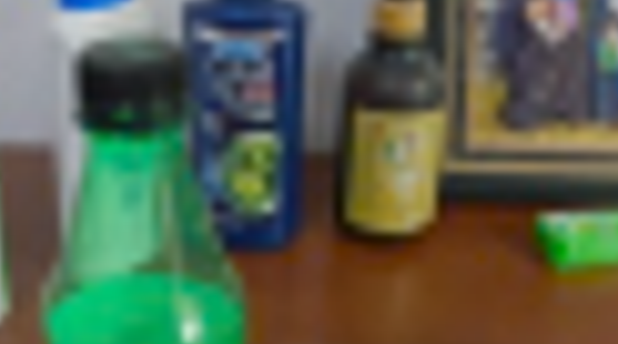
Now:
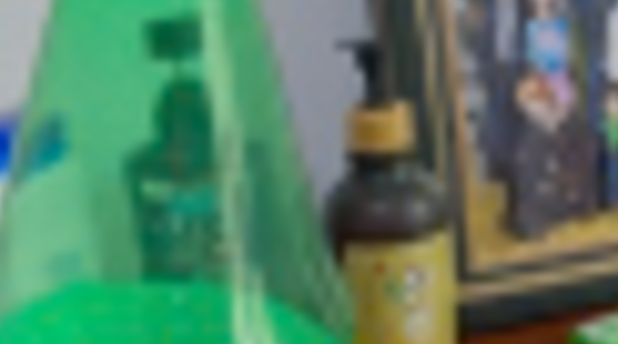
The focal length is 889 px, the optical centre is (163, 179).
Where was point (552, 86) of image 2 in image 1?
[559, 7]
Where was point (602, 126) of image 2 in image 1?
[598, 50]
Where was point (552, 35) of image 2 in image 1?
out of view
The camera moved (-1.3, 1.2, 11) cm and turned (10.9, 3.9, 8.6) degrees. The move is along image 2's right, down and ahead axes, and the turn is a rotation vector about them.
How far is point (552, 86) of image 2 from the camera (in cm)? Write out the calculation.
Same point in image 1: (559, 7)
Lens distortion: too large to triangulate
Depth by eye ≈ 55.0 cm
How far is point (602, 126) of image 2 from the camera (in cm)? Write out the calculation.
Same point in image 1: (598, 50)
Lens distortion: too large to triangulate
Depth by eye ≈ 55.1 cm
